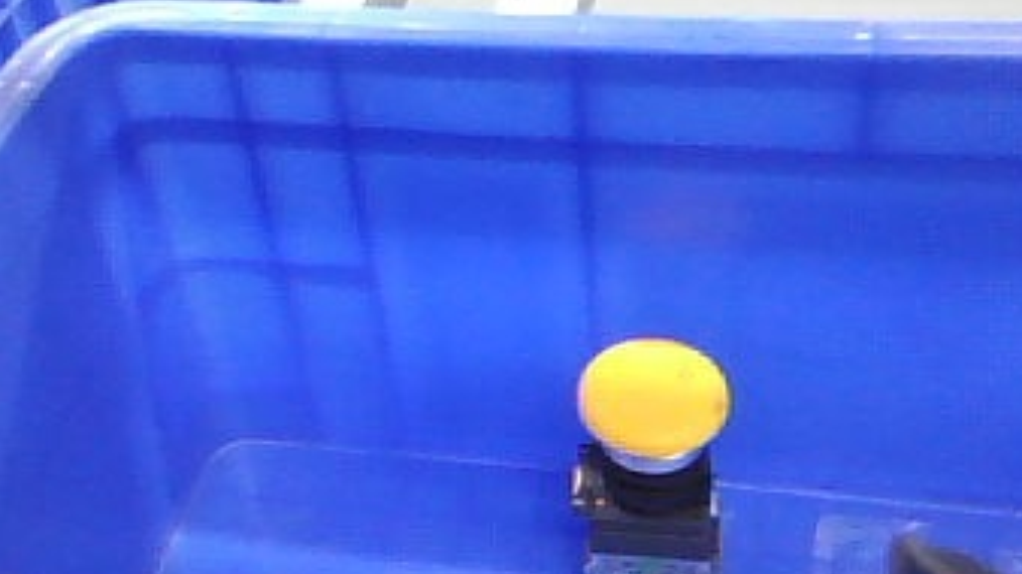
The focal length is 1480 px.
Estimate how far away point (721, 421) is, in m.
0.358
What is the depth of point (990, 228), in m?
0.351
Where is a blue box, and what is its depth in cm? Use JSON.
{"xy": [207, 348], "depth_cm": 43.8}
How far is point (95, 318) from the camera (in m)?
0.390
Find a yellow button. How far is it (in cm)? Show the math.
Pixel: (651, 394)
Edges: (579, 398), (730, 398)
Size in the image = 730 - 579 = 151 px
Actual size ≈ 3.7 cm
Depth = focal length × actual size / size in the image = 1480 × 3.7 / 151 = 36.3 cm
